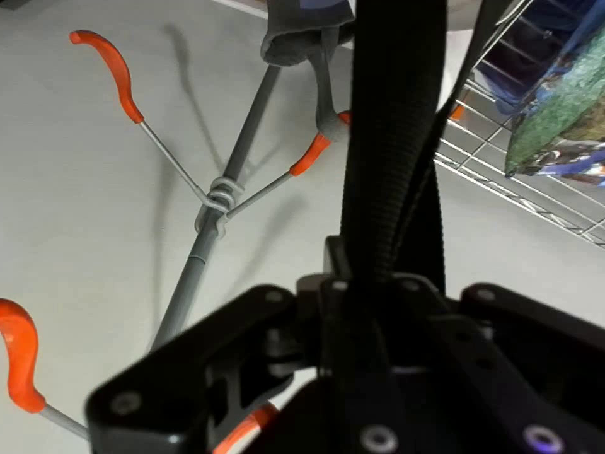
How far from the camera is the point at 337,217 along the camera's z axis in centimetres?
101.9

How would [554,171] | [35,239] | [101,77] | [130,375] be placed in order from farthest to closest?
1. [101,77]
2. [35,239]
3. [554,171]
4. [130,375]

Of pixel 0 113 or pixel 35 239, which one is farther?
pixel 0 113

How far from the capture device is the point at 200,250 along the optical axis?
26.40 inches

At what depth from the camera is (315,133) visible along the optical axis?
1186mm

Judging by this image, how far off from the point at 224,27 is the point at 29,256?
92.6 cm

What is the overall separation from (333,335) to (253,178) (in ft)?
3.068

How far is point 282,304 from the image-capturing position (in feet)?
0.392

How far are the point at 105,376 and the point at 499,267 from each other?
2.758ft

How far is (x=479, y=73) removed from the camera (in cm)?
80.5

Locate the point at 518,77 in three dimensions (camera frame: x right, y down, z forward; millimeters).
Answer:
(343, -239, 769)

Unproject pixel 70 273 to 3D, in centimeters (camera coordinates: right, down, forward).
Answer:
(-39.8, 8.0, 76.4)

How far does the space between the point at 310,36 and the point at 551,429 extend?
709mm

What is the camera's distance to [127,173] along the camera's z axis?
0.932 m

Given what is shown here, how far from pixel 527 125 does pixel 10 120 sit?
37.43 inches

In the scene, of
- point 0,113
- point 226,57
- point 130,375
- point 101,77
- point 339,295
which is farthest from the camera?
point 226,57

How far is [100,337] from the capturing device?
2.350 ft

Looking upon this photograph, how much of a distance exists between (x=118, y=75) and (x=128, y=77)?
1.2 cm

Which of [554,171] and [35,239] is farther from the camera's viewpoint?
[35,239]

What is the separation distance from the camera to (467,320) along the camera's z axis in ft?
0.357

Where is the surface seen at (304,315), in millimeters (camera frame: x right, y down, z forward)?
(0, 24, 125)

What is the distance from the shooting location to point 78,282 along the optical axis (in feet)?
2.490

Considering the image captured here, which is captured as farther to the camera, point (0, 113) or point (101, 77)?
point (101, 77)
